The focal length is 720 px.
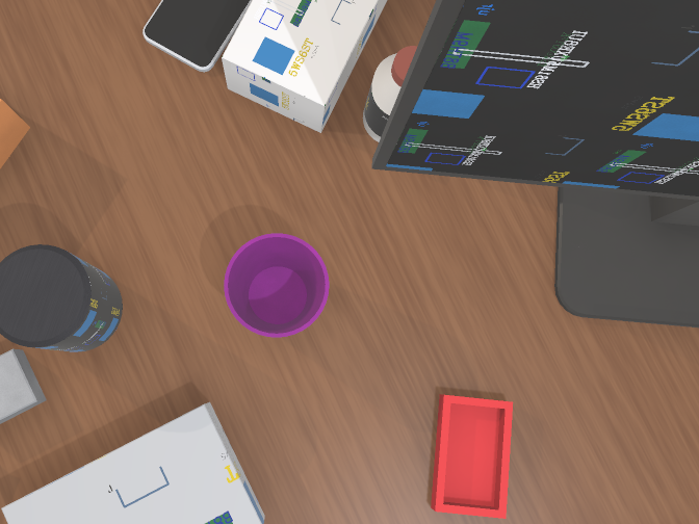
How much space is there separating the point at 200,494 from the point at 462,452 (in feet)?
0.73

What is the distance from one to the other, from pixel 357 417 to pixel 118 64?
0.38 meters

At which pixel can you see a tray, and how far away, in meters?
(472,456), 0.617 meters

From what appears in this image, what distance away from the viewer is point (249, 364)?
0.62 metres

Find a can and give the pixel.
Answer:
(52, 300)

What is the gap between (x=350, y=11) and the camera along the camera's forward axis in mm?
601

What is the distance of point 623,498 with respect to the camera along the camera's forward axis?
626 mm

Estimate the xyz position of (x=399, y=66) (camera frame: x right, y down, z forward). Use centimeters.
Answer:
(3.8, -14.8, 54.7)

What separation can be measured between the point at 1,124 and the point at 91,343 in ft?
0.65

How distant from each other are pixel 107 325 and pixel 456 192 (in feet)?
1.06

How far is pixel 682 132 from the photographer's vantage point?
41.3cm

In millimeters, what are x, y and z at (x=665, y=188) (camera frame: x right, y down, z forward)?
(223, -52, 521)

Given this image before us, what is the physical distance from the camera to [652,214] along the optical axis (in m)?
0.66

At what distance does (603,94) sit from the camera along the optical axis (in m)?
0.37

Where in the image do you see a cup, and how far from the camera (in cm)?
(276, 285), 62.4 cm

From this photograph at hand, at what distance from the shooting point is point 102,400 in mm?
600

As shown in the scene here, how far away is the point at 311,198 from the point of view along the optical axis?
64.3 centimetres
